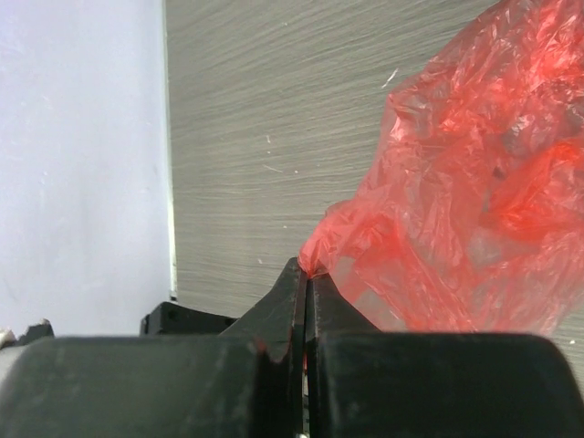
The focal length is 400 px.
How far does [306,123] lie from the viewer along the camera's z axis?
0.485 m

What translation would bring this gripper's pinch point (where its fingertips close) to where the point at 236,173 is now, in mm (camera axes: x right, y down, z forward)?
(-85, -85, 430)

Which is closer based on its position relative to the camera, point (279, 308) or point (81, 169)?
point (279, 308)

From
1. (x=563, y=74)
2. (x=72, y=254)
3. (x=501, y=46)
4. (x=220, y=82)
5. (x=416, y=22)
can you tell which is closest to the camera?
(x=563, y=74)

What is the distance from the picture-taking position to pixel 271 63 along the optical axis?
1.714 feet

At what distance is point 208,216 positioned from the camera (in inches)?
24.82

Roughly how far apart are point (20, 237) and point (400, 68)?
589 millimetres

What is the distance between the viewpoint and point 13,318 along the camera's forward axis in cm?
60.7

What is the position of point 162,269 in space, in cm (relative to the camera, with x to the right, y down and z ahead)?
(-25.0, 9.9, 78.5)

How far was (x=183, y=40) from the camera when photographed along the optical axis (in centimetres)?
65.7

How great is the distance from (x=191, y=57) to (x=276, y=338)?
25.68 inches

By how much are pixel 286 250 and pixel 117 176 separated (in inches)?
15.03

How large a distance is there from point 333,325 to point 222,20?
60.3 centimetres

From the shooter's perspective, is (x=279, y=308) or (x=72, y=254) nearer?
(x=279, y=308)

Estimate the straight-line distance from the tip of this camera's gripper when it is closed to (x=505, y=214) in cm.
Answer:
19.2

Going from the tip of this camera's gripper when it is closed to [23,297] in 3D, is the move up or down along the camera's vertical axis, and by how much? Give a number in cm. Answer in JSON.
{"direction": "down", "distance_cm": 9.8}

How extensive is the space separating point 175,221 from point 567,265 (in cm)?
58.5

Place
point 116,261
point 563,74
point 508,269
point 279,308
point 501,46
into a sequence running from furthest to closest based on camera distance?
point 116,261 > point 501,46 > point 563,74 > point 508,269 > point 279,308

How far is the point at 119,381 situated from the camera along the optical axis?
3.3 centimetres

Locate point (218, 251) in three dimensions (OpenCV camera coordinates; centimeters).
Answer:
(-11.2, 5.0, 61.7)

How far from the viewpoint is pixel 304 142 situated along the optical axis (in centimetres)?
48.8

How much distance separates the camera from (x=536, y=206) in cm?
27.2

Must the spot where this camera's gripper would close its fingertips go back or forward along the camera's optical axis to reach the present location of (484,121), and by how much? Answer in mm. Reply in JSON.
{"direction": "forward", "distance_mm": 147}

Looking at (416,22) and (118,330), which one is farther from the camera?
(118,330)

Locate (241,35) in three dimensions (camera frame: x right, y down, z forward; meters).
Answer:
(-0.070, -0.258, 0.560)

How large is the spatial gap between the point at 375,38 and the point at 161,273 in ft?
1.912

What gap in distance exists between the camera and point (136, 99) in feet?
2.442
